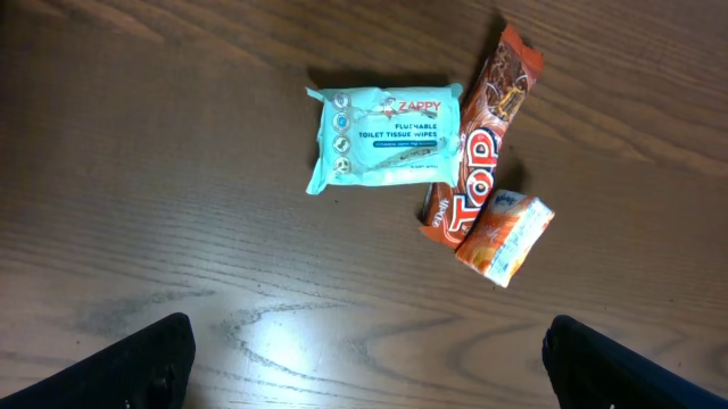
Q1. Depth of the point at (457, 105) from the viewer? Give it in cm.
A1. 28.3 centimeters.

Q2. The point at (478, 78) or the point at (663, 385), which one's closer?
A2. The point at (663, 385).

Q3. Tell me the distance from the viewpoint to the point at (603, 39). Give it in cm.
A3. 33.0 centimeters.

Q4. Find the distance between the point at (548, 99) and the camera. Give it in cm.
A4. 32.9 centimeters.

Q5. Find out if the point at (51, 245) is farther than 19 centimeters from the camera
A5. Yes.

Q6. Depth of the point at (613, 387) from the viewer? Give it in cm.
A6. 7.0 centimeters.

